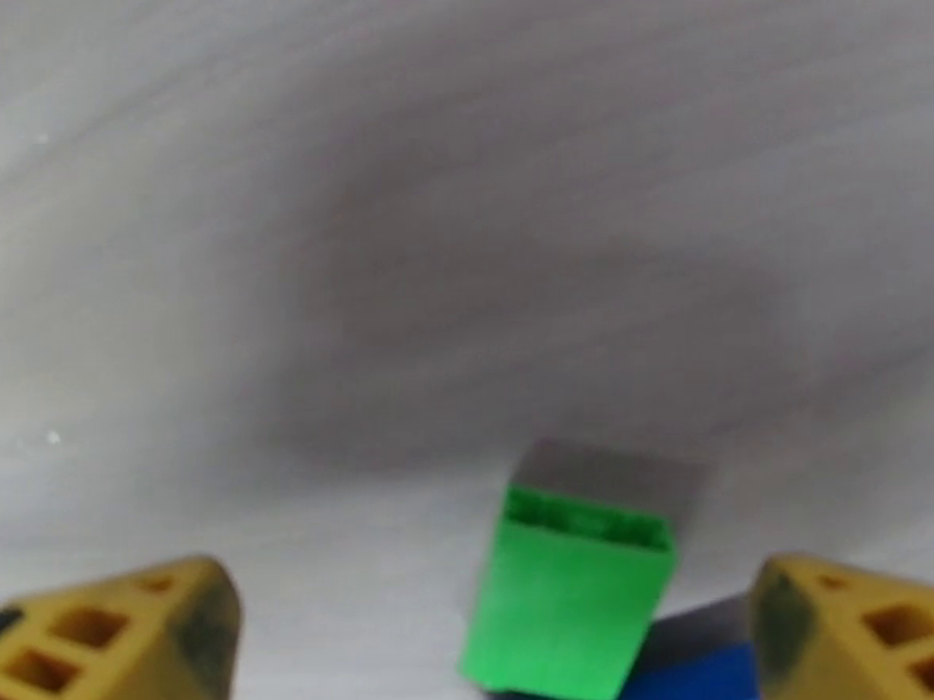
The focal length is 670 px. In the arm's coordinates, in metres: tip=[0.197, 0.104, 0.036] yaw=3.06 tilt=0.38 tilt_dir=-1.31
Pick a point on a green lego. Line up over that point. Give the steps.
Green lego: at (579, 572)
Where the gripper would land: (523, 566)
Gap right in the picture: about 0.009 m
Gap up in the picture: about -0.001 m
Picture right, in the arm's axes = (cos(yaw), sin(yaw)) = (cos(3.06), sin(3.06)) = (-0.997, 0.082)
Picture up, in the arm's axes = (-sin(yaw), cos(yaw)) = (-0.082, -0.997)
Move = gap right * picture right + gap up * picture up = 0.009 * (-0.997, 0.082) + (-0.001) * (-0.082, -0.997) = (-0.009, 0.002) m
Goal = tip + move = (0.197, 0.104) + (-0.009, 0.002) = (0.188, 0.106) m
Distance to move = sqrt((-0.009)^2 + 0.002^2) = 0.009 m
Lined up before the move (within 0.02 m)? 0.009 < 0.02, so yes
